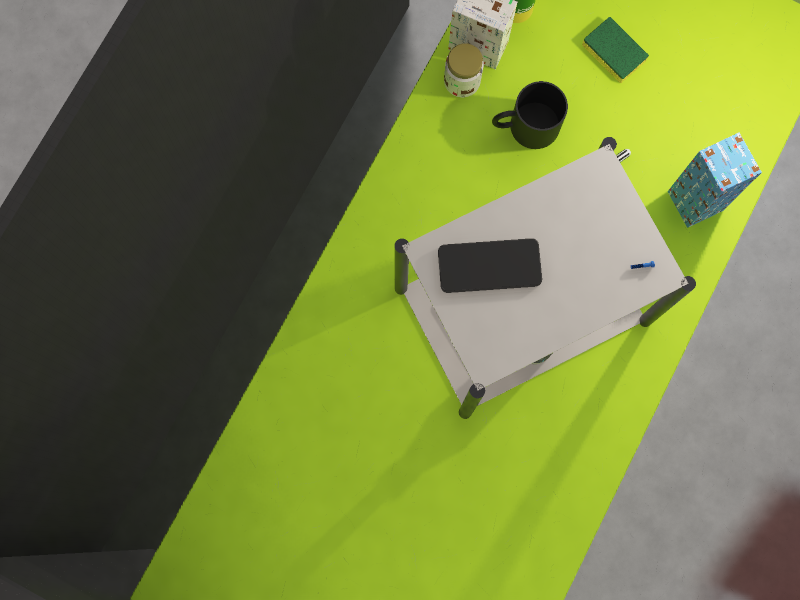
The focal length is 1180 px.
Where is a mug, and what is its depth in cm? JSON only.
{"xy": [537, 113], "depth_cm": 204.1}
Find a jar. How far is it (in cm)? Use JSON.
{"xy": [463, 70], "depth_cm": 195.8}
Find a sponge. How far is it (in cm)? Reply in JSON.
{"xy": [615, 50], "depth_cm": 204.1}
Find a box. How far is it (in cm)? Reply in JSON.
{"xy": [483, 27], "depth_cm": 192.2}
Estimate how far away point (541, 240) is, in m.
1.694
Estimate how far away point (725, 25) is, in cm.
207.8
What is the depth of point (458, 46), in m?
1.966
